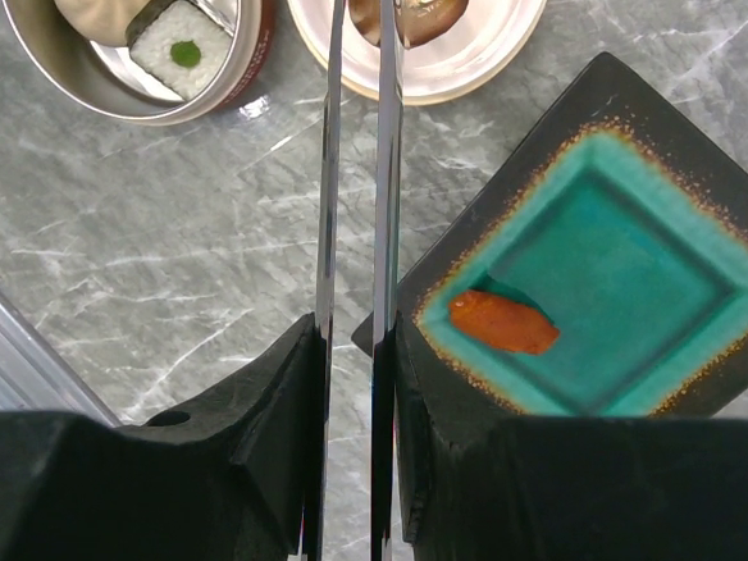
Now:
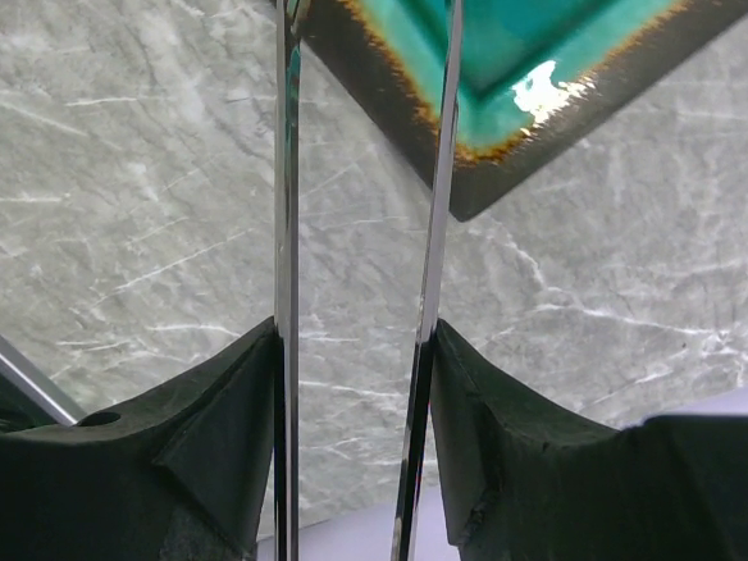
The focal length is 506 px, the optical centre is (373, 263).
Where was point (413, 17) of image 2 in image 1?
[526, 381]
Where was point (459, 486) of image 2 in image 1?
on the gripper
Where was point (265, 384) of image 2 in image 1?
on the gripper
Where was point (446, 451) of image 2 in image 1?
on the gripper
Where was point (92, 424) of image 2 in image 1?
on the gripper
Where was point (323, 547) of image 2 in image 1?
out of view
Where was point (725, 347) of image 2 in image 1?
out of view
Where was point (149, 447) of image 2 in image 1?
on the gripper
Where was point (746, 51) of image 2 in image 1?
out of view
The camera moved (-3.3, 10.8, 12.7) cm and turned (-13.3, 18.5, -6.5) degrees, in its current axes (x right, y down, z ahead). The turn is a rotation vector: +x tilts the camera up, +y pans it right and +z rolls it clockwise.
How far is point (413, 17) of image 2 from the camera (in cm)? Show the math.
In image 1: (526, 381)
Lens distortion: small
With the camera's turn undone = (526, 381) rotated by (13.3, -18.5, 6.5) degrees = (349, 265)
Shift in y = 265 - 17 = 248 px
Pixels from centre = 265 - 263 = 2 px
Depth = (focal length × move down - pixels from centre × move ahead) / shift = (506 × 10.8 - 2 × 12.7) / 248 = (5464.8 - 25.4) / 248 = 5439.4 / 248 = 21.9 cm
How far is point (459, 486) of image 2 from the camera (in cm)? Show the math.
In image 1: it moves with the camera, so can't triangulate
Estimated depth ≈ 9.2 cm
